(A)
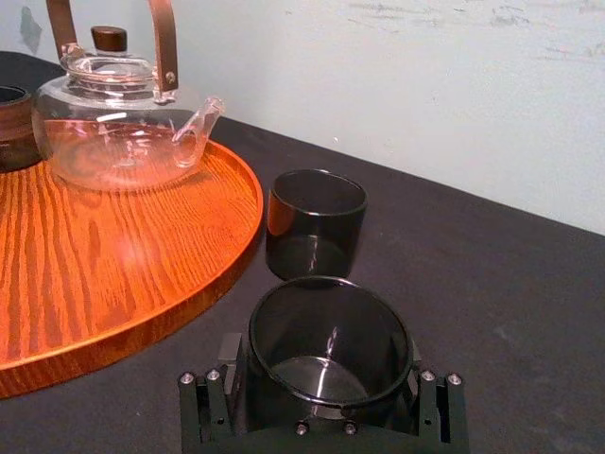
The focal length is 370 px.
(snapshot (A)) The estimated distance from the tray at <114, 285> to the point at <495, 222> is 0.341 metres.
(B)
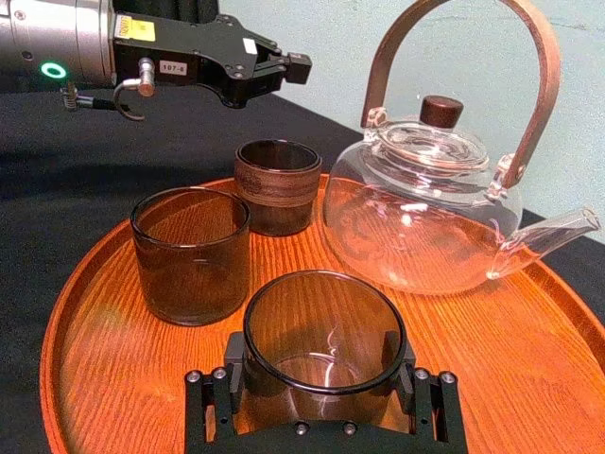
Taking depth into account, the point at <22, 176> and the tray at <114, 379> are 0.283 metres apart.
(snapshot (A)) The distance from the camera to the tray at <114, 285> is 0.235 metres.
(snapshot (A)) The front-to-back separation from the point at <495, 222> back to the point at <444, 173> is 0.058 metres.
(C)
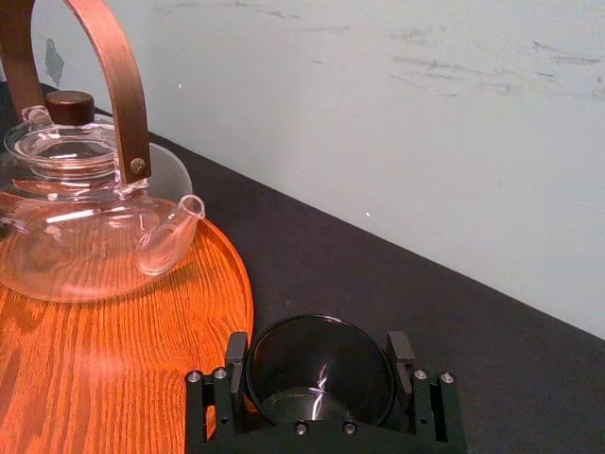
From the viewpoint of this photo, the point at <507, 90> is 0.274 metres away.
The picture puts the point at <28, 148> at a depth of 0.231 metres.
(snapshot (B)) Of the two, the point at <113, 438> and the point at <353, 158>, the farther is the point at <353, 158>.
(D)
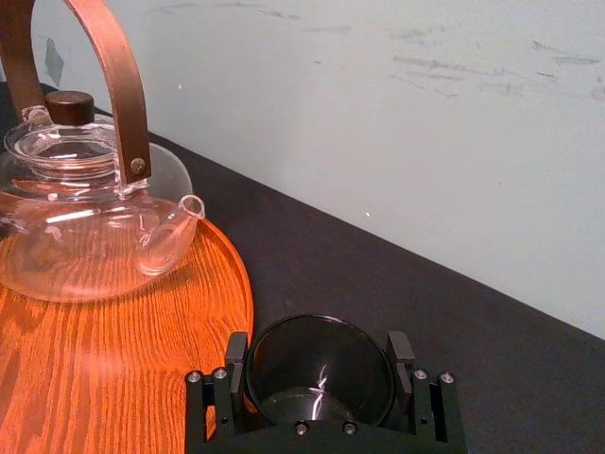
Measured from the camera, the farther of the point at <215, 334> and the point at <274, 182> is the point at <274, 182>.
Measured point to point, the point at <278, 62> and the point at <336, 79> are 0.071 metres apart.
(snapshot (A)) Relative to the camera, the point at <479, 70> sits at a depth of 0.368 metres.
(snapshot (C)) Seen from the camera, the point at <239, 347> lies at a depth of 0.166 metres.
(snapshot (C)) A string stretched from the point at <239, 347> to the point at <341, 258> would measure 0.189 metres.
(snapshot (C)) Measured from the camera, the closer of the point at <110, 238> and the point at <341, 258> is the point at <110, 238>.
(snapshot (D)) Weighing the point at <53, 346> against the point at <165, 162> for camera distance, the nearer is the point at <53, 346>.
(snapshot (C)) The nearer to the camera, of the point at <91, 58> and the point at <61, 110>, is the point at <61, 110>.
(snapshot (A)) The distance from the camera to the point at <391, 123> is 0.433 metres.
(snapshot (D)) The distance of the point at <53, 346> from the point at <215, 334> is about 0.095 metres.
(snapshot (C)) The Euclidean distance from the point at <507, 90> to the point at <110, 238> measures 0.297 metres.
